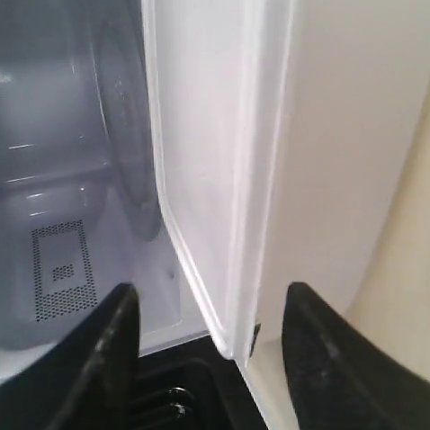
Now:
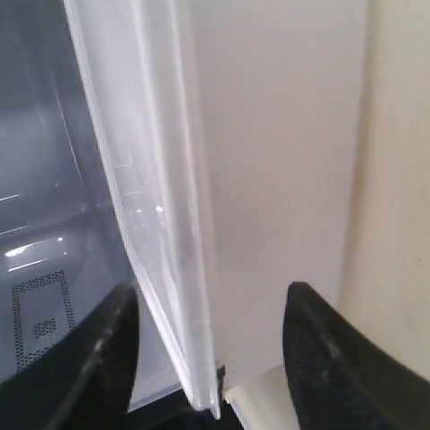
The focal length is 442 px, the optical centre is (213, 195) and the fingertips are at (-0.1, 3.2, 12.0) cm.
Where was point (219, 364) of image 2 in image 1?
[257, 322]
